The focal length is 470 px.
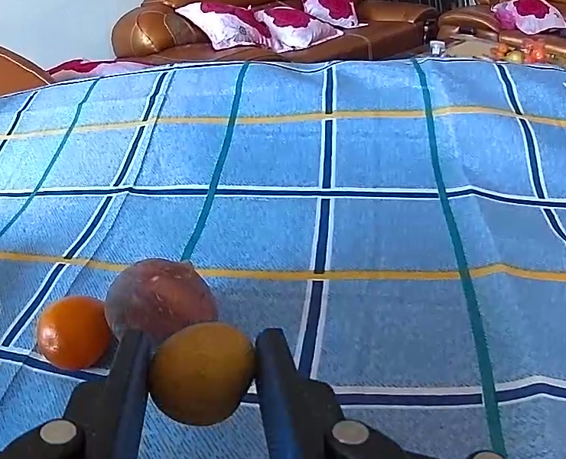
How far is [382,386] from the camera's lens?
0.600 feet

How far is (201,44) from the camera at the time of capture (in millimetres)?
2204

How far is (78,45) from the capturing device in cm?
226.6

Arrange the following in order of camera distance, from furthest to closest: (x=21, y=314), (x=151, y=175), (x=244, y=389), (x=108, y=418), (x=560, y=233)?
(x=151, y=175) > (x=560, y=233) > (x=21, y=314) > (x=244, y=389) > (x=108, y=418)

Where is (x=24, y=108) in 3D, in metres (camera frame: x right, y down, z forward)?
(-0.265, -0.128, 0.424)

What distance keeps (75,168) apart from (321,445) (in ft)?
1.128

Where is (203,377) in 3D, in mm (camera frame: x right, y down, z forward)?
(-18, 35, 107)

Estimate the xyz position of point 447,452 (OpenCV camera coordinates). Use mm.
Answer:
(64, 81, 152)

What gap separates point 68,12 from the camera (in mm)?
2155

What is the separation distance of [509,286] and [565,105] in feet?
0.676

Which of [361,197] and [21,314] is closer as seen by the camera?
[21,314]

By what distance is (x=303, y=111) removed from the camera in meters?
0.362

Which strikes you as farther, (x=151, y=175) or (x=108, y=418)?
(x=151, y=175)

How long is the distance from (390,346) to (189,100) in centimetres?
27.8

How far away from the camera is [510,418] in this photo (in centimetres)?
15.9

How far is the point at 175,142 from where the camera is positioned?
359 mm

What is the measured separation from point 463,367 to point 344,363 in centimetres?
5.3

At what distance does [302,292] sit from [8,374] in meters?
0.154

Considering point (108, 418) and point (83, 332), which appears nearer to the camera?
point (108, 418)

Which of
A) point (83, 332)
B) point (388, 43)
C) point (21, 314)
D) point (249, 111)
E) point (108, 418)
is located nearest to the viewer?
point (108, 418)

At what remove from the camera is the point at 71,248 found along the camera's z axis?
28.3 centimetres

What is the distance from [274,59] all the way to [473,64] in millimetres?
1858

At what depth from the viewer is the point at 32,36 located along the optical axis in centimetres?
205.0
